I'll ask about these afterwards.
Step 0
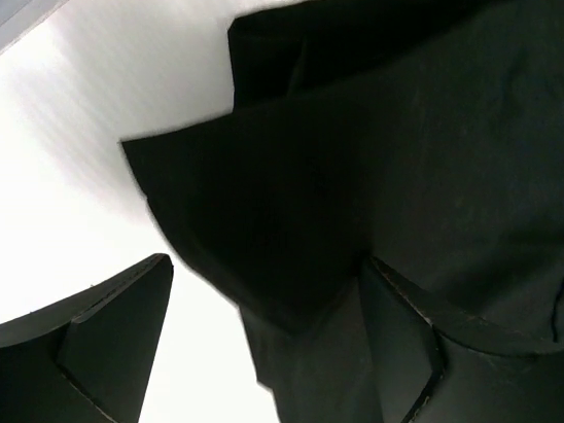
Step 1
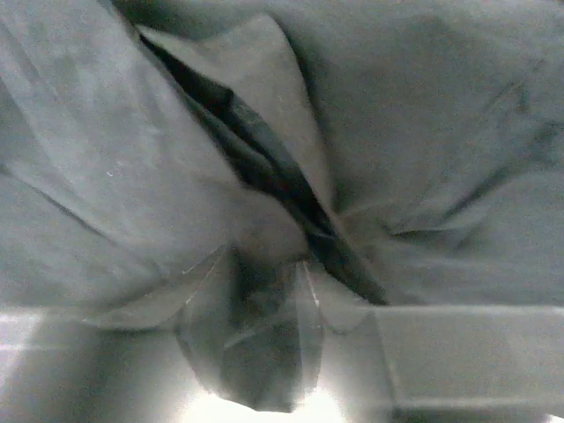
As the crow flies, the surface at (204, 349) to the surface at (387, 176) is 102 mm.
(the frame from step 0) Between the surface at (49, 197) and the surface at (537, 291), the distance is 237 mm.
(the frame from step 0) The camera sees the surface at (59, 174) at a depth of 172 mm.
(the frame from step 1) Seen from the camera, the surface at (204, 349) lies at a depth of 118 mm.
